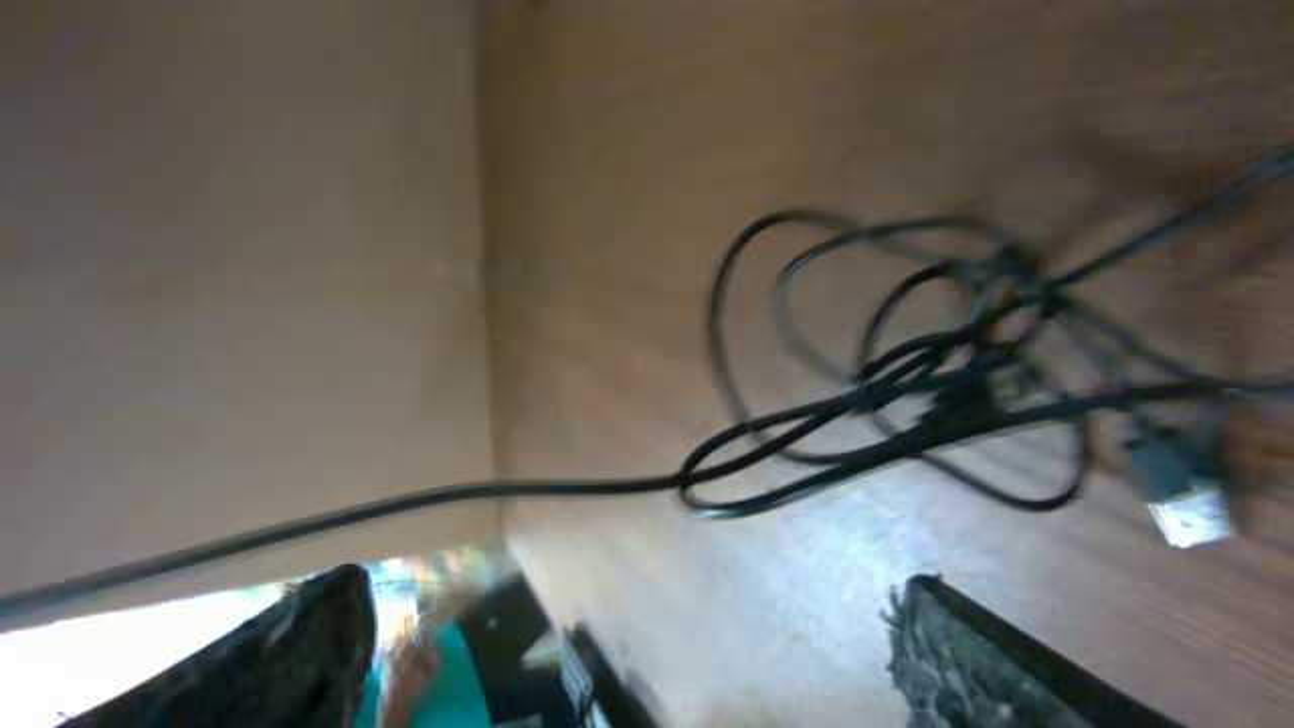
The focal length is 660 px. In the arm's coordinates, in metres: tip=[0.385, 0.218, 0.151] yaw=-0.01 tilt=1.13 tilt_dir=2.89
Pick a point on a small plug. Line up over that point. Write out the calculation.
Small plug: at (1179, 472)
Going straight down, the gripper lands at: (1211, 449)
Offset right in the image: about -0.006 m
Offset up in the image: about -0.008 m
Image right, in the arm's axes = (cos(yaw), sin(yaw)) = (cos(-0.01), sin(-0.01)) = (1.000, -0.010)
Image up, in the arm's axes = (-sin(yaw), cos(yaw)) = (0.010, 1.000)
Move = offset right * image right + offset up * image up = -0.006 * (1.000, -0.010) + (-0.008) * (0.010, 1.000) = (-0.006, -0.008) m
Target = tip + move = (0.385, 0.218) + (-0.006, -0.008) = (0.379, 0.210) m
Length of the move = sqrt((-0.006)^2 + (-0.008)^2) = 0.010 m
Lined up before the move (within 0.02 m)? 0.010 < 0.02, so yes
